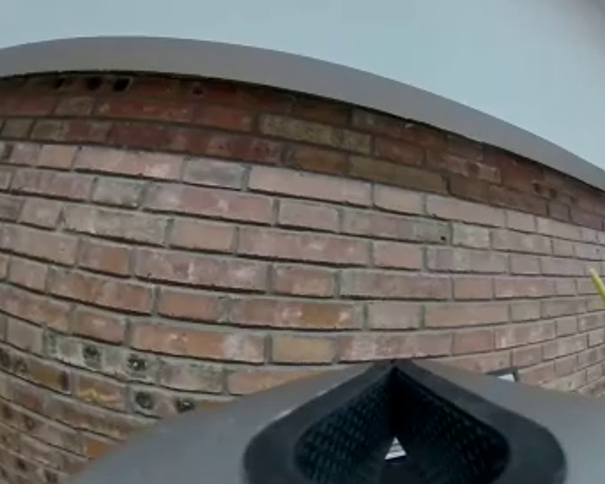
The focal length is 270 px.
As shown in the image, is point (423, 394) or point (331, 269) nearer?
point (423, 394)

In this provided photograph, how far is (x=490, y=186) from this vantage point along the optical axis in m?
0.533

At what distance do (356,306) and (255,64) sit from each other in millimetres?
465

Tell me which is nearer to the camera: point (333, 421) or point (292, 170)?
point (333, 421)

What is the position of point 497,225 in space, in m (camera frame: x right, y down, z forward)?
(0.459, -0.035, 0.519)

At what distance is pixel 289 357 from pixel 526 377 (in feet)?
1.852

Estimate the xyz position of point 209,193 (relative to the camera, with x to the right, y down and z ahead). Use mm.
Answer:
(-170, -85, 491)

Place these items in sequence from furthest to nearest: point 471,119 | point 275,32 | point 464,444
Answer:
point 471,119
point 275,32
point 464,444

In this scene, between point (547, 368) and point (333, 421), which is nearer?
point (333, 421)

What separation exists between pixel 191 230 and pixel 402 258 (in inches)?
15.38

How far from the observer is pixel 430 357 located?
0.466m

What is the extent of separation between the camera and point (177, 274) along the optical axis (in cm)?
46.7

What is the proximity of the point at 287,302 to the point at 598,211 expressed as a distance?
42.05 inches

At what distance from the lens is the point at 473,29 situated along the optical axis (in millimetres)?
444

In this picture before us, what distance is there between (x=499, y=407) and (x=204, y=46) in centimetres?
54.5

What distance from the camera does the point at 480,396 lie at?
6.1cm

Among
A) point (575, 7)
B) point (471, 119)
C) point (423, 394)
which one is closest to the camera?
point (423, 394)

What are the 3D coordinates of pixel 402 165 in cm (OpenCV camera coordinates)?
(20.7, -16.6, 52.4)

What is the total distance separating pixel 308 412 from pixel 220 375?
44.0 centimetres

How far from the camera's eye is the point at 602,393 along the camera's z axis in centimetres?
45.8

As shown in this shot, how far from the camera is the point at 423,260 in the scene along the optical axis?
0.497m

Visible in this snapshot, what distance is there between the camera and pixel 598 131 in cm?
45.1

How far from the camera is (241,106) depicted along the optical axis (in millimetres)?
518
